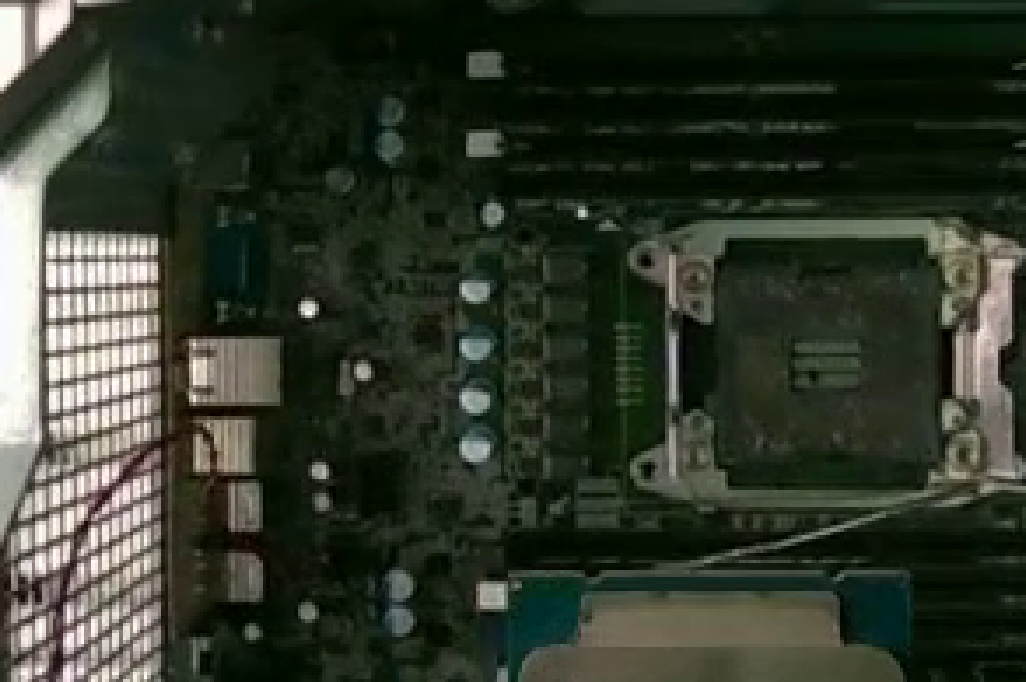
### How wide is the cpu socket, so I know how far to open the claw in millimeters? Just the number.
87

### What depth would a depth sensor at the camera report for the motherboard in millimeters? Just the number.
358

